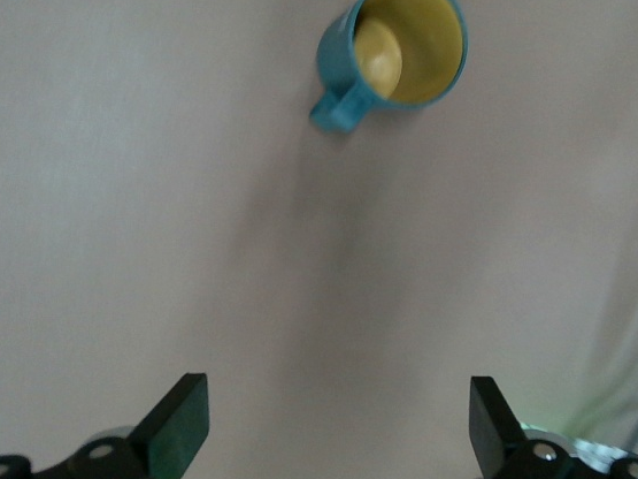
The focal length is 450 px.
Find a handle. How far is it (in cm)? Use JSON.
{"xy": [335, 113], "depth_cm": 30.9}
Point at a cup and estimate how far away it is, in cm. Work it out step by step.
Position in the image: (393, 54)
Opposite edges: (318, 70), (463, 22)
Span in the image = √((463 − 318)² + (70 − 22)²) = 153 px
True span ≈ 11.2 cm
Distance from the camera = focal length × true span / span in the image = 450 × 11.2 / 153 = 32.9 cm
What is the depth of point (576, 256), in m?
0.487
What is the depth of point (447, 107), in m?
0.400
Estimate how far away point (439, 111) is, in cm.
39.8
